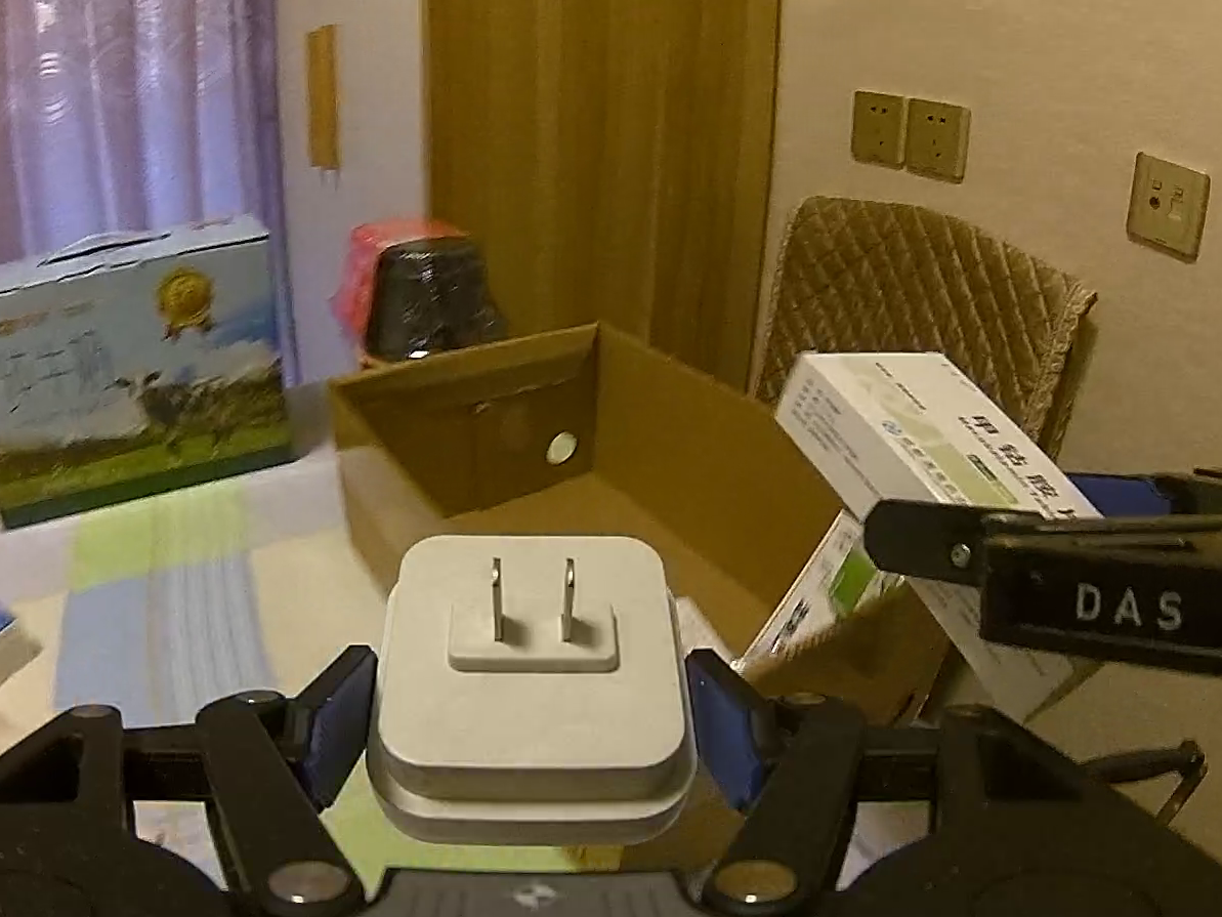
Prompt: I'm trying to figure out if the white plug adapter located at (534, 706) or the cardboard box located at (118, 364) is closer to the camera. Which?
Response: The white plug adapter

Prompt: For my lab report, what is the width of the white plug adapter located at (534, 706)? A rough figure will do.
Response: 6 cm

